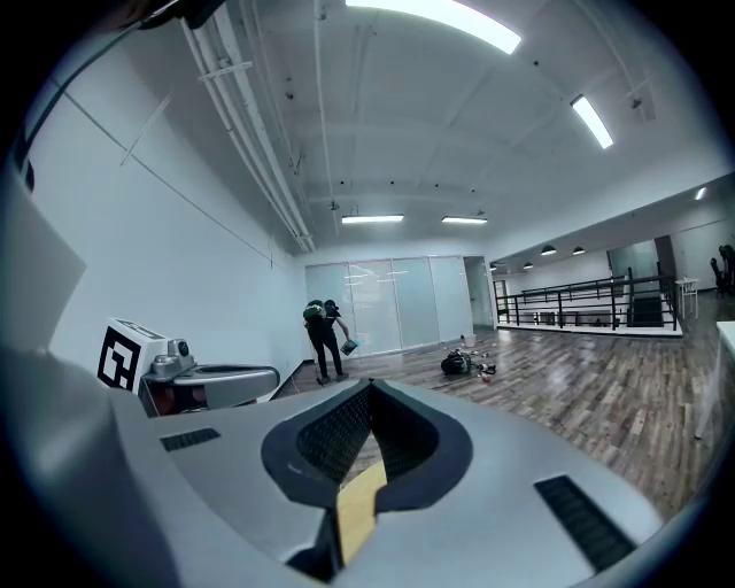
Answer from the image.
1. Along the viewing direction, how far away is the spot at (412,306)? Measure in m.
4.432
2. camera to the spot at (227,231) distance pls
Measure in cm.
151.3
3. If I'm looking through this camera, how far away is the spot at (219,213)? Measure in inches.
52.8
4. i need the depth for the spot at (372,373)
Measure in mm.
2956
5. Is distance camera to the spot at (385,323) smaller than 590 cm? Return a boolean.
True
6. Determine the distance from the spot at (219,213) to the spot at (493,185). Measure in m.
5.191
